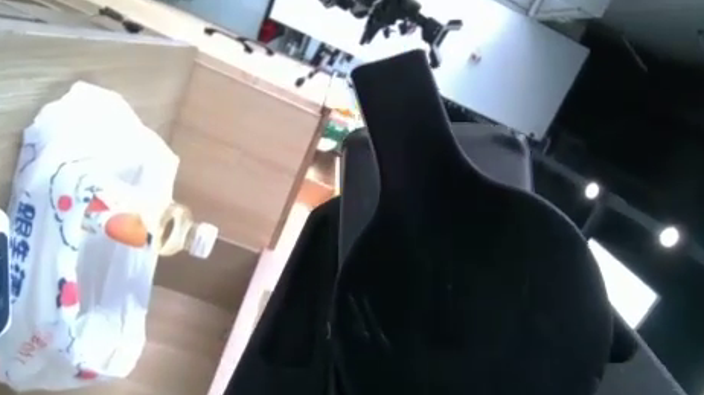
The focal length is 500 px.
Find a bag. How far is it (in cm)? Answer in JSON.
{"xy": [69, 346], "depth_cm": 48.2}
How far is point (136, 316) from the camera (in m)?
0.670
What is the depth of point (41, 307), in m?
0.461
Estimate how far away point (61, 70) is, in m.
0.457
